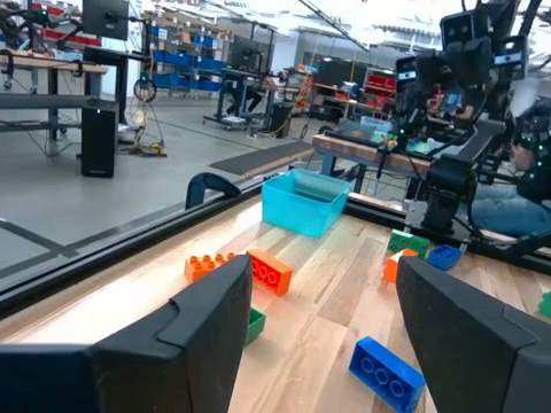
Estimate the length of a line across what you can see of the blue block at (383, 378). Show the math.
Actual size: about 3.8 cm
Opposite edges: (373, 391), (399, 359)
Size in the image = sqrt((399 - 373)^2 + (391 - 359)^2) = 41 px
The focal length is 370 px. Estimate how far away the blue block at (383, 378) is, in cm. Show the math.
Distance from the camera = focal length * actual size / size in the image = 370 * 3.8 / 41 = 34.3 cm
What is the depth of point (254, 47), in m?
4.987
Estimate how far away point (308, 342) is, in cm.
37.6
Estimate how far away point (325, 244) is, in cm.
61.1
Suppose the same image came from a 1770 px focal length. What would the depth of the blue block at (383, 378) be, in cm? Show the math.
Distance from the camera = focal length * actual size / size in the image = 1770 * 3.8 / 41 = 164.0 cm
